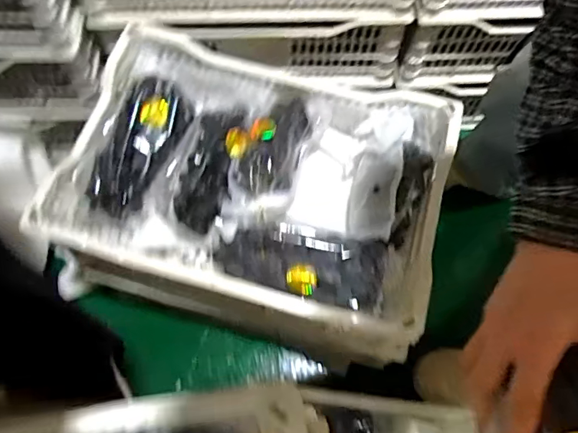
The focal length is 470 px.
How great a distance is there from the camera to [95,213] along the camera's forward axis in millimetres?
664

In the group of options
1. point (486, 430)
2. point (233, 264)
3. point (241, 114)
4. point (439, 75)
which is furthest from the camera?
point (439, 75)

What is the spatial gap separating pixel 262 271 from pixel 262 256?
0.065 feet

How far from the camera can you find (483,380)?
0.33 metres

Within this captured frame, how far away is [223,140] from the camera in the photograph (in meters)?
0.66

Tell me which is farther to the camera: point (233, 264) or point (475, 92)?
point (475, 92)

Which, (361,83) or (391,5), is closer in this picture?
(391,5)

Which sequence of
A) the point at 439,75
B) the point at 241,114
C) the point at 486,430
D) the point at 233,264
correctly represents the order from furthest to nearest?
the point at 439,75
the point at 241,114
the point at 233,264
the point at 486,430

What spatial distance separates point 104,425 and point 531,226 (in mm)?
370

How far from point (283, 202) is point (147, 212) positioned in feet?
0.67

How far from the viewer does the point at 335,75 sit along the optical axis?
2.859 feet

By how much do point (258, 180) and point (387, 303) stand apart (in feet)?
0.85

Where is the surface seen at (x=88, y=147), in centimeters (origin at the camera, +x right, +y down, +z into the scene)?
(-27.3, -9.3, 63.9)

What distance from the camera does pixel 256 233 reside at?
63.0 cm

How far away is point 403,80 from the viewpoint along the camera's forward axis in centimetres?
87.2

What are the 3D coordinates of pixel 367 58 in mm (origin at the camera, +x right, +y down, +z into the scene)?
(139, -280, 833)

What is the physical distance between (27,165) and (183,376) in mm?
485

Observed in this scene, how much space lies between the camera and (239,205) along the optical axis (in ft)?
2.06

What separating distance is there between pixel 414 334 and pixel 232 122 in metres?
0.39

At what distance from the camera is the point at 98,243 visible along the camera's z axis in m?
0.59

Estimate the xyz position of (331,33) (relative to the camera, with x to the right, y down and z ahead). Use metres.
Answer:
(0.069, -0.297, 0.765)

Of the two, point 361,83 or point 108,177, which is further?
point 361,83

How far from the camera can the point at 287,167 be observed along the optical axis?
0.63 meters
